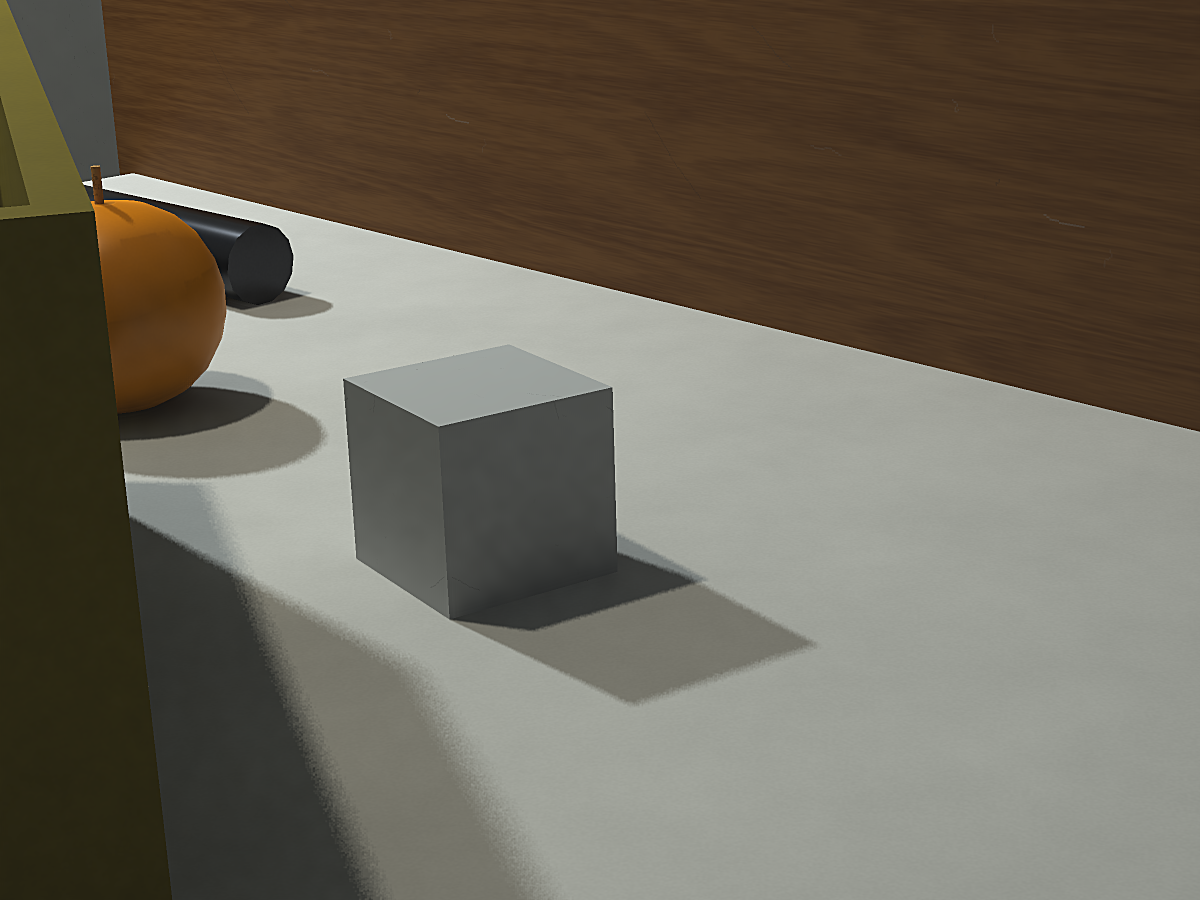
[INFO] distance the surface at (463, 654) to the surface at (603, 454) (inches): 2
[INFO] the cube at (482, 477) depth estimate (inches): 16
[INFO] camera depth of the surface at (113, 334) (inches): 21
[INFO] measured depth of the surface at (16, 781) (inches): 10
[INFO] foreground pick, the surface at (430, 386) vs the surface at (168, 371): surface at (430, 386)
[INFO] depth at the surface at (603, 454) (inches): 17
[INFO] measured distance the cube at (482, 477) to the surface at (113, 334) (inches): 6
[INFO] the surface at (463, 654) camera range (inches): 16
